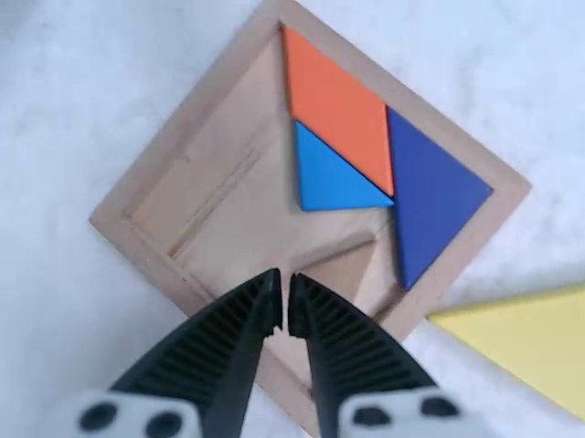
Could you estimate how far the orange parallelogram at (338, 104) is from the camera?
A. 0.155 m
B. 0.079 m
A
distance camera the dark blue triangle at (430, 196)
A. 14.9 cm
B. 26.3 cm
A
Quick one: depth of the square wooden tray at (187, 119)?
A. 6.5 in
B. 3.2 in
A
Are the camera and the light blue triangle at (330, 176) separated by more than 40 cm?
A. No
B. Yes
A
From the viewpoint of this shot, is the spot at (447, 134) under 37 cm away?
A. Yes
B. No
A
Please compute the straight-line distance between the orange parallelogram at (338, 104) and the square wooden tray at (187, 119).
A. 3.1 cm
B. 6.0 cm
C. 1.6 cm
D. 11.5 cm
B
